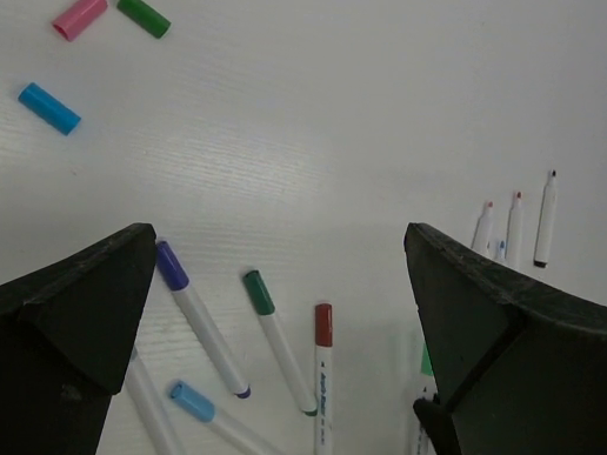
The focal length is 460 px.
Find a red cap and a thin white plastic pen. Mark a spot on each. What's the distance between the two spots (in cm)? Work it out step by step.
Red cap: at (324, 312), depth ≈ 34.5 cm
Thin white plastic pen: at (551, 188), depth ≈ 52.3 cm
Gap across the image ≈ 28.5 cm
Depth gap = 52.3 − 34.5 = 17.8 cm
Distance = √(gap across the image² + depth gap²) = √(28.5² + 17.8²) = 33.6 cm
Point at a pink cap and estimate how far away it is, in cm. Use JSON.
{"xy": [73, 21], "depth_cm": 24.5}
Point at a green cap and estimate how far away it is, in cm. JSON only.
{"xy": [261, 300], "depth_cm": 31.4}
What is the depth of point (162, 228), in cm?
28.2
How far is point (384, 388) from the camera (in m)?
0.39
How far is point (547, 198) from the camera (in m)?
0.52
